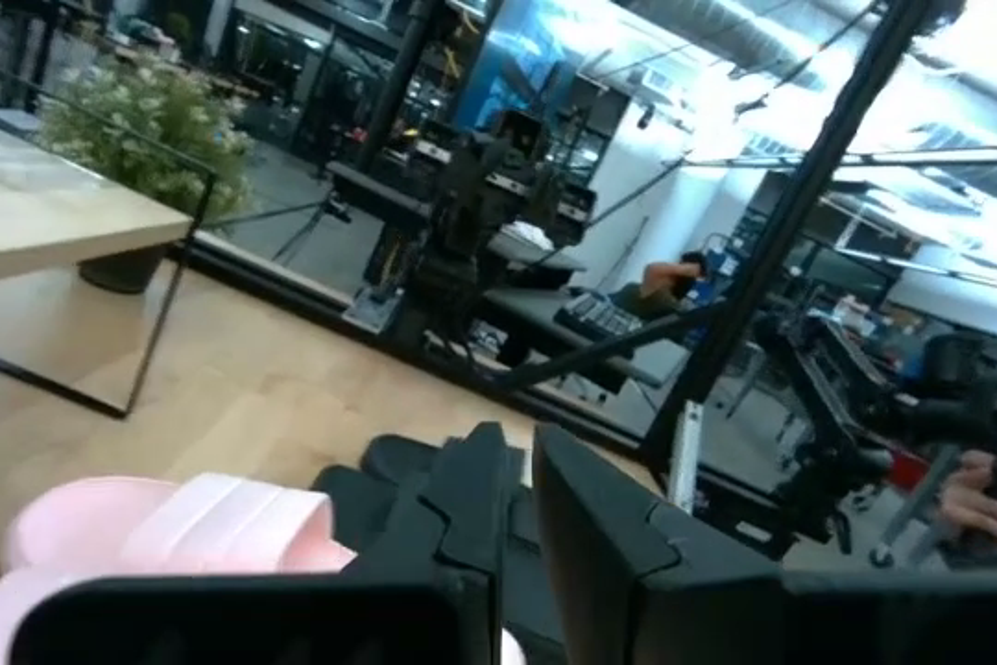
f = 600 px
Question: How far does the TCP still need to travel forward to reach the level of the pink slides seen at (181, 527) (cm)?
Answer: Around 12.1 cm

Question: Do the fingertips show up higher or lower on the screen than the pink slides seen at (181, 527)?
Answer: Higher

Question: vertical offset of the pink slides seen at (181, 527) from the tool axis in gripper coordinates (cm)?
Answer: 11.3 cm down

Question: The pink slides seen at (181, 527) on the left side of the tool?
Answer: Yep

